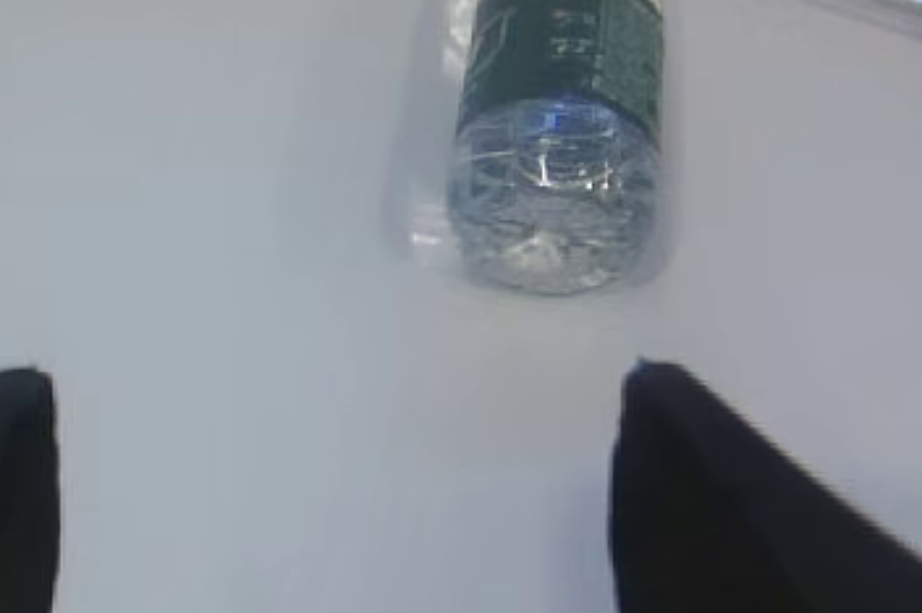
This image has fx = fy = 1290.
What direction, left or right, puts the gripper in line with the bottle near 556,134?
In this image, the bottle near 556,134 sits on the gripper's right.
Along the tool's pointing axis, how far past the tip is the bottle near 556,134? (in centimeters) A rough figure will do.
The approach depth from the fingertips to the bottle near 556,134 is about 23 centimeters.
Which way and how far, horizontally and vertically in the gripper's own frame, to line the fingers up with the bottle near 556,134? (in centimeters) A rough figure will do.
Aligning the claw with the bottle near 556,134 in the end effector's frame takes 6 centimeters right and 6 centimeters down.
